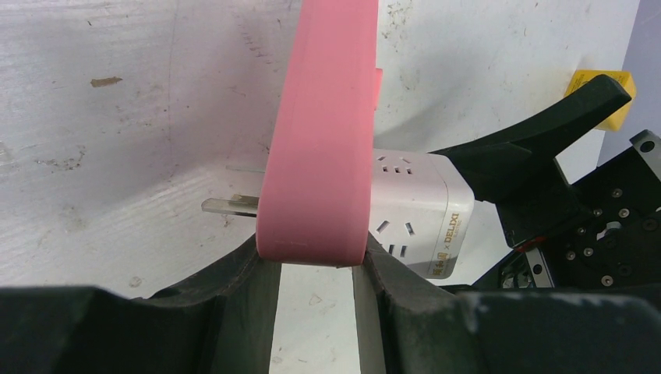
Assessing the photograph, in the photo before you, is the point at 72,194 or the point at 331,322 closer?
the point at 72,194

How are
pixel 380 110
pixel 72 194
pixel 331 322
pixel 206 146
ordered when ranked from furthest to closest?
pixel 331 322 > pixel 380 110 > pixel 206 146 > pixel 72 194

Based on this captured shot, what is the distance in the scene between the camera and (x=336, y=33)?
12.3 cm

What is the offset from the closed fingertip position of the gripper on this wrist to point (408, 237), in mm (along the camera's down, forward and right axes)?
(6, 19, 45)

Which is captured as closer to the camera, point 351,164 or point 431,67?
point 351,164

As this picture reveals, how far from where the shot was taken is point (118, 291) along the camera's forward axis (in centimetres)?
18.9

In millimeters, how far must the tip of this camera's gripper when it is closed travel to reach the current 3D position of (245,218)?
89

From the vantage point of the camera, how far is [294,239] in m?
0.099

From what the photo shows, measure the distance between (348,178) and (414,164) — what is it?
0.089 metres

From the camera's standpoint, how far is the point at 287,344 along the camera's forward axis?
285 millimetres

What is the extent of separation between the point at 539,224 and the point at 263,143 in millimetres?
177

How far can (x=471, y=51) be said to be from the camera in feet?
1.007

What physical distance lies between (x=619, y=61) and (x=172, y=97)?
2.205ft

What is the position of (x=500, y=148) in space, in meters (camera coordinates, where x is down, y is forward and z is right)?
(-0.025, 0.199, 0.102)

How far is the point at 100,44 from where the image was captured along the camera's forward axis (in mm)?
150

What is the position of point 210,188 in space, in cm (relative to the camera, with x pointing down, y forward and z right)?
(-0.2, 20.2, -7.1)

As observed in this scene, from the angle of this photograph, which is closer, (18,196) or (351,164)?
(351,164)

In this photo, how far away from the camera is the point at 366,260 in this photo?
0.100m

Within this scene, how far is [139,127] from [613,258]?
0.827 feet

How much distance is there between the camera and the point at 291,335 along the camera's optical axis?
11.21 inches

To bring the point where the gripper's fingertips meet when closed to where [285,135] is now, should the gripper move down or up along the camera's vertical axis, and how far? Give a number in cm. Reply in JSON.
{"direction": "up", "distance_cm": 3.4}

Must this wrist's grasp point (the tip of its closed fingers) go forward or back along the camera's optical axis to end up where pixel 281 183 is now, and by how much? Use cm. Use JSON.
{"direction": "back", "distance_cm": 5.0}

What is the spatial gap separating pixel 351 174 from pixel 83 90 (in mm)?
135

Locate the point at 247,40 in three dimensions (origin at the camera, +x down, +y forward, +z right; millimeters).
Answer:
(-84, 187, -45)

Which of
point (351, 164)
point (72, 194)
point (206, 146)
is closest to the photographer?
point (351, 164)

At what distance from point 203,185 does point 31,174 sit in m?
0.078

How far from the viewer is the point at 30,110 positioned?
0.143 meters
